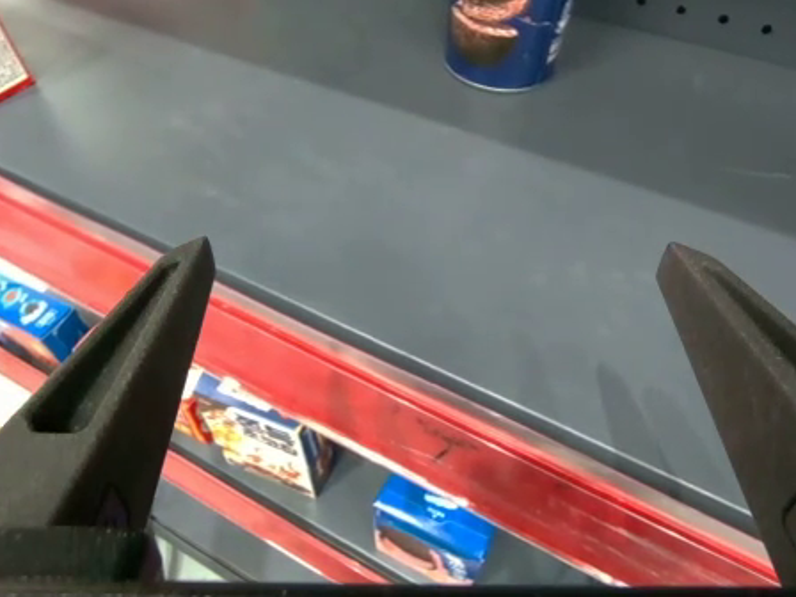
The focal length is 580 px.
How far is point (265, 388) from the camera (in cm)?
29.1
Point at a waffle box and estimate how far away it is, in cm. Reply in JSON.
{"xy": [269, 445], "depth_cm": 53.7}
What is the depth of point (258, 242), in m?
0.292
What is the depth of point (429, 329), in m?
0.265
